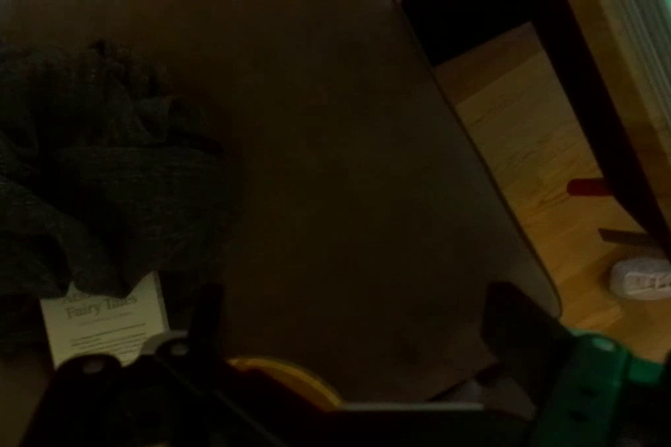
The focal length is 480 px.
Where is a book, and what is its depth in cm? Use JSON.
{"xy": [109, 324], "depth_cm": 55.7}
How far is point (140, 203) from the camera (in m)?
0.523
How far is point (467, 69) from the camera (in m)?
1.198
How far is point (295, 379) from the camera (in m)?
0.572
